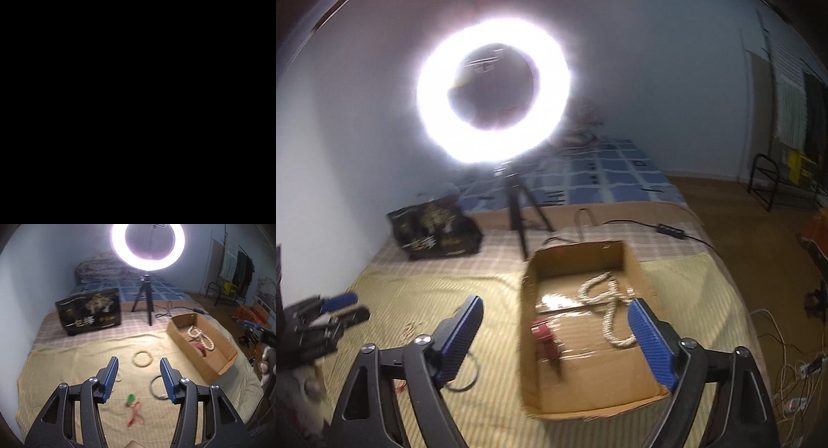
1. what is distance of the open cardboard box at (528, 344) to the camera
about 25 cm
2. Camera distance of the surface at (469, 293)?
about 38 cm
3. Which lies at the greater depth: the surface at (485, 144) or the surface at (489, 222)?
the surface at (489, 222)
